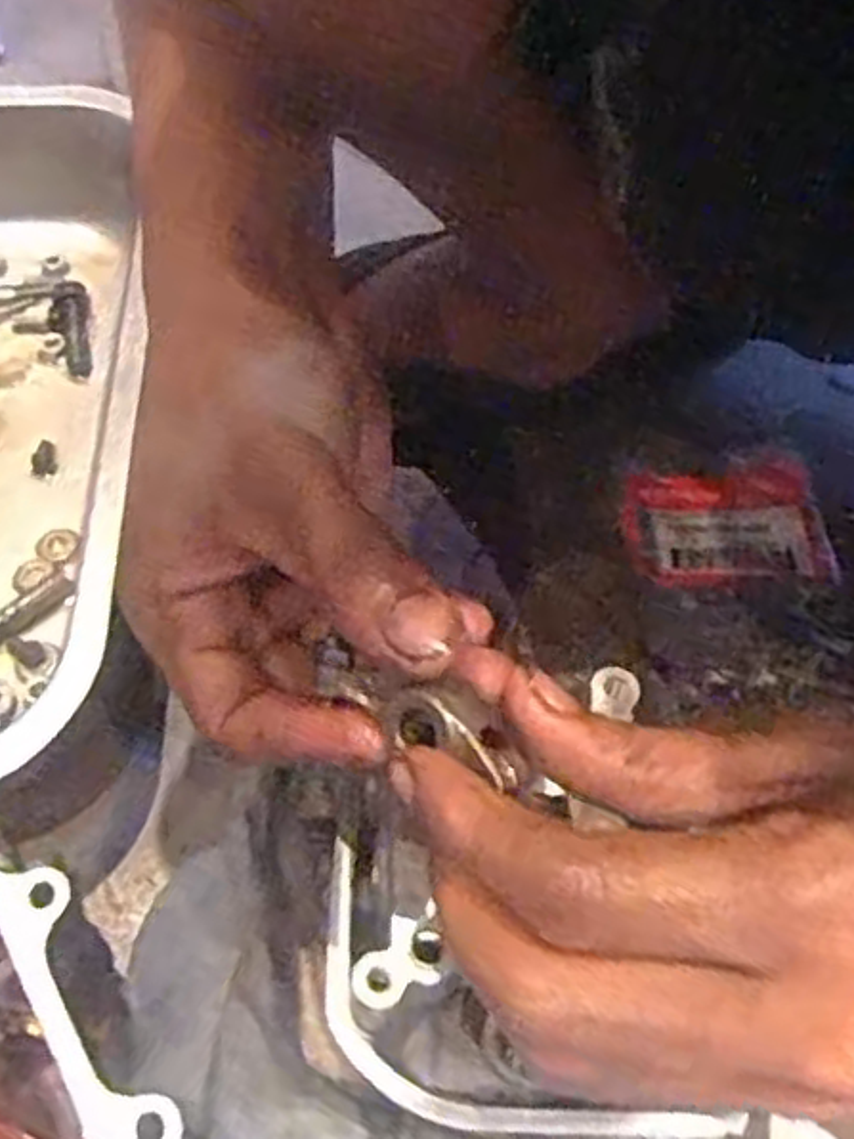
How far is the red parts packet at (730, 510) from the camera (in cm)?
43.9
